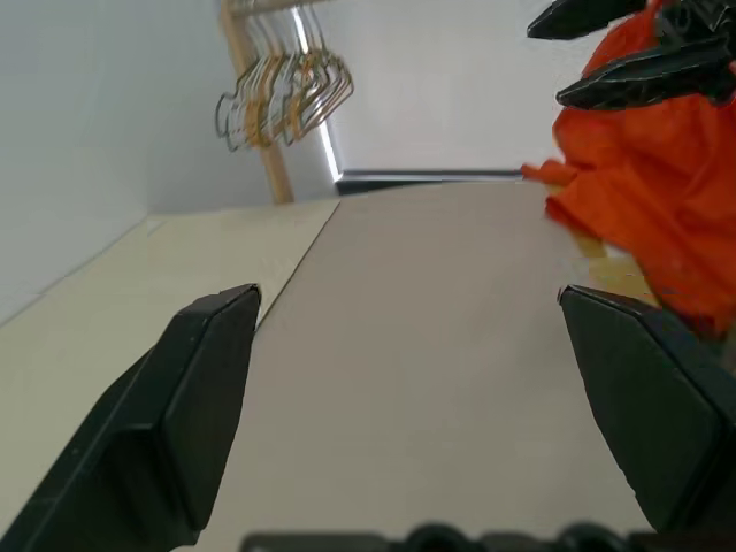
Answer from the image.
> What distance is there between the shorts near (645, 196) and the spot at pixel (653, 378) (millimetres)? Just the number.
629
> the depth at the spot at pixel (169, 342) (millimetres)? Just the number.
72
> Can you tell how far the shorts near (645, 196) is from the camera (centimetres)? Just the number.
59.7
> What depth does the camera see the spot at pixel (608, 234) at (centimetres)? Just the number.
53.2
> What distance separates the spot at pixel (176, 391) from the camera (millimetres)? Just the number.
63
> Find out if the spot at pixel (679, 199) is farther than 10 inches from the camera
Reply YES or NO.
YES
